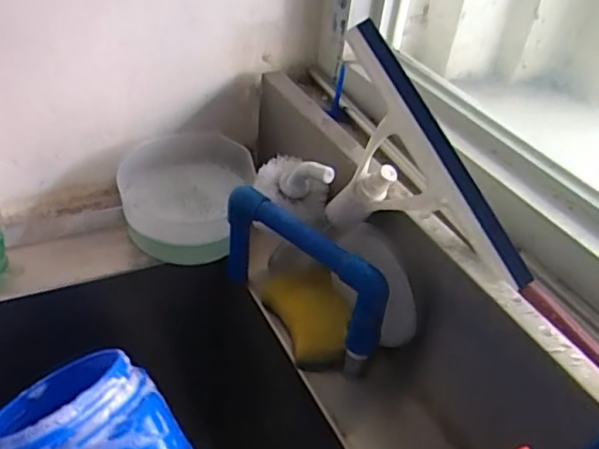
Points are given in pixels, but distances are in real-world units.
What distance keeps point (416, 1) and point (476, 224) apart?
407 millimetres

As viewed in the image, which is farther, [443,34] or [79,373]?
[443,34]

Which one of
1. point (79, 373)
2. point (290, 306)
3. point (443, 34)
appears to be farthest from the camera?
point (443, 34)

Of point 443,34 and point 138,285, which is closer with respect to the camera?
point 138,285

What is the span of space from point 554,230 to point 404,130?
0.144 m

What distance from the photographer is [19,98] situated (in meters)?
0.559

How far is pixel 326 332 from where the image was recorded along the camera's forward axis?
53.9cm

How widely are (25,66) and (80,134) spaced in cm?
8.9

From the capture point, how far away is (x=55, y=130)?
59.8cm

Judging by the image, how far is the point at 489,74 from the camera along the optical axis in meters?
0.795

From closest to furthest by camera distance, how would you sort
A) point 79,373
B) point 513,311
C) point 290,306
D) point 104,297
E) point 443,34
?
point 513,311 < point 79,373 < point 290,306 < point 104,297 < point 443,34

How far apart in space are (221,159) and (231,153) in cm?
1.4

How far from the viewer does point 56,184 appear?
63.0 centimetres

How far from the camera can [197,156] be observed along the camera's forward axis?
67.1 centimetres

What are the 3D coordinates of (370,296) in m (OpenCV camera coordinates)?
(0.057, 0.058, 0.466)

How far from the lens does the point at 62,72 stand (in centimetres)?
56.1

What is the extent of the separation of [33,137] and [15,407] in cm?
26.8

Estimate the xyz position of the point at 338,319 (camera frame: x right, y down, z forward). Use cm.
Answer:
(3.7, 9.0, 54.8)

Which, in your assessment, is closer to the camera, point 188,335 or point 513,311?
point 513,311

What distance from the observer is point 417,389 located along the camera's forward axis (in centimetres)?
51.6

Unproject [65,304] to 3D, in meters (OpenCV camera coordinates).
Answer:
(-0.240, 0.082, 0.597)

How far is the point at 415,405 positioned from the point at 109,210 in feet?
1.258

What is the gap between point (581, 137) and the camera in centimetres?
83.0
